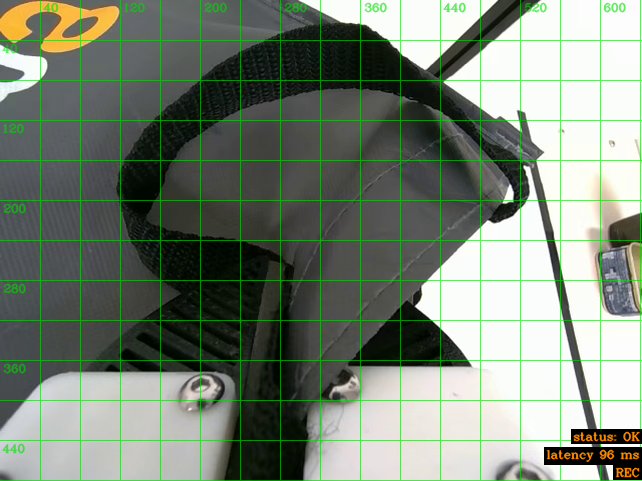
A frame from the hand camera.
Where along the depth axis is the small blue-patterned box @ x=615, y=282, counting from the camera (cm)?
53.3 cm.
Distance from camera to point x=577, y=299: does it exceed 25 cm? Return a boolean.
True
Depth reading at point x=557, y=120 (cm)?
61.8 cm.
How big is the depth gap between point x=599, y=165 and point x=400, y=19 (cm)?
24.3 cm.
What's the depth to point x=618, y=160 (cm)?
66.9 cm.
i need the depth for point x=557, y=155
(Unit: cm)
59.4 cm.
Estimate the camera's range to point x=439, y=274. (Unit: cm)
43.8 cm.
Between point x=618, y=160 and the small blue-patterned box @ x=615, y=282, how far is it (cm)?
26.1 cm.
